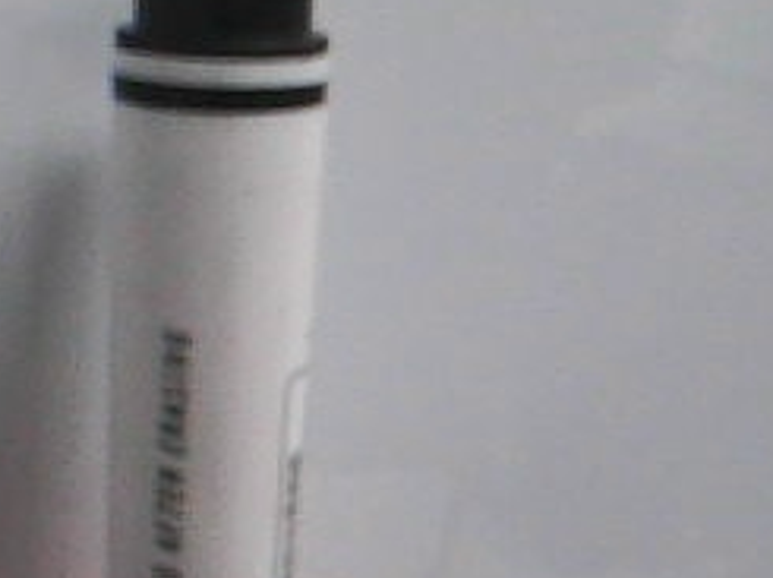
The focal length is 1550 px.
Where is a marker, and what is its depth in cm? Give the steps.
Location: (219, 77)
Edge pixels: (112, 387), (304, 394)
Span in pixels = √((304 - 112)² + (394 - 387)²) = 192 px
Actual span ≈ 1.3 cm
Depth = focal length · actual span / span in pixels = 1550 · 1.3 / 192 = 10.5 cm
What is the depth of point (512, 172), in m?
0.148
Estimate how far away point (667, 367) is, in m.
0.169
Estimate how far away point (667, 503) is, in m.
0.178
